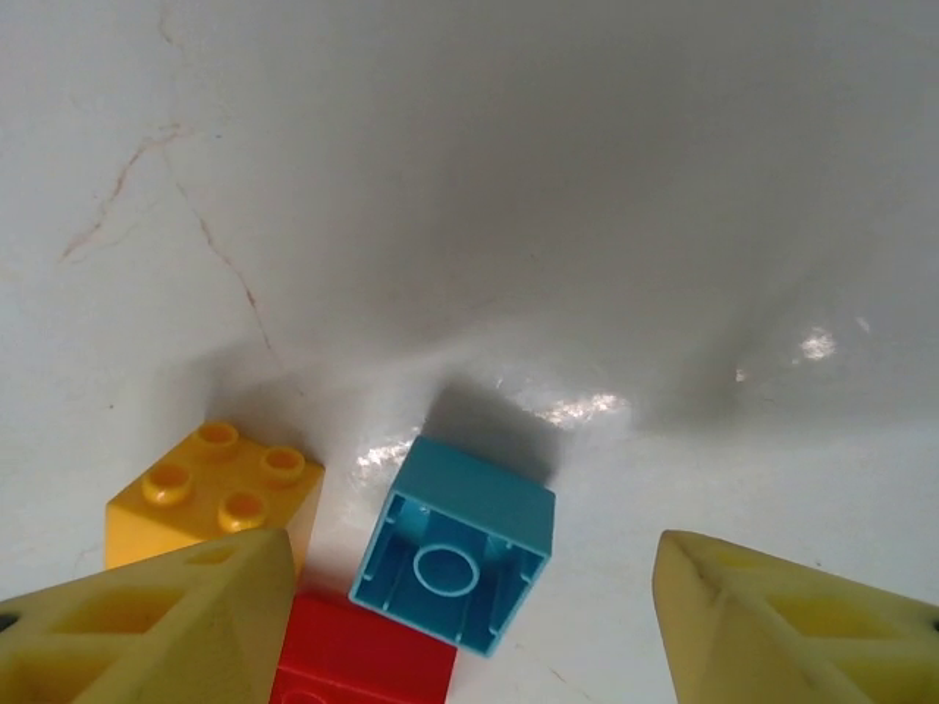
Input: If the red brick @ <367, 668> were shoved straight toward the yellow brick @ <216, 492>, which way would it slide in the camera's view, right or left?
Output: left
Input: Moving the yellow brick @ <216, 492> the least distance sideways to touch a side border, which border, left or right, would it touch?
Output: left
